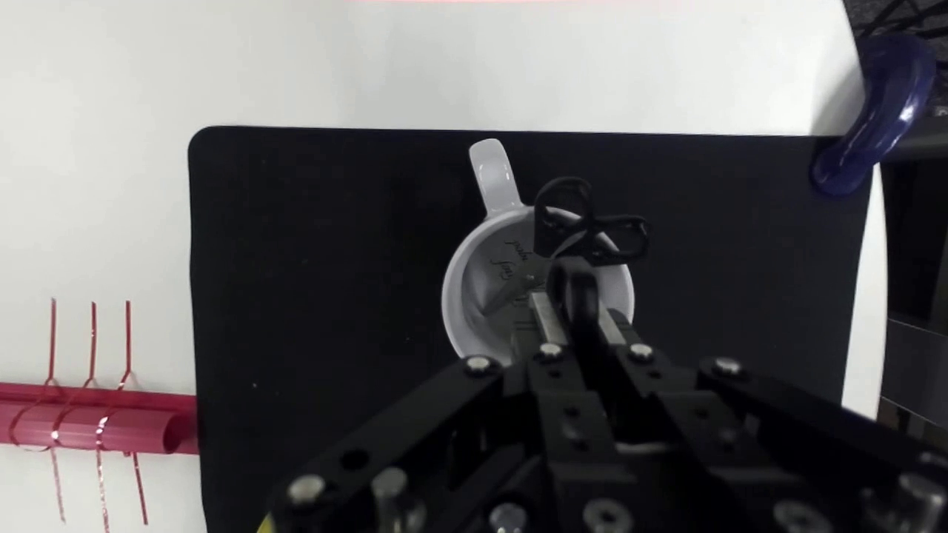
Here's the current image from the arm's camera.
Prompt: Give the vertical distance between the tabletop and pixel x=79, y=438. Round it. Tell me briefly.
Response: It's 0.03 m up.

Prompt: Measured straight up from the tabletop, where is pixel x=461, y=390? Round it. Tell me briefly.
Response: Its height is 0.22 m.

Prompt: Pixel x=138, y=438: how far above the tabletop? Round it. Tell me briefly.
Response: Its height is 0.03 m.

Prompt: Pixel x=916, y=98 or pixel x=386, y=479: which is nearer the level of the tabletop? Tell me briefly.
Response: Pixel x=916, y=98 is lower.

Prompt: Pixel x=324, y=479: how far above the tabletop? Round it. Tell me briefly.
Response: It's 0.25 m up.

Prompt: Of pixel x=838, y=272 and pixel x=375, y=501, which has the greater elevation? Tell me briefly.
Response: It's pixel x=375, y=501.

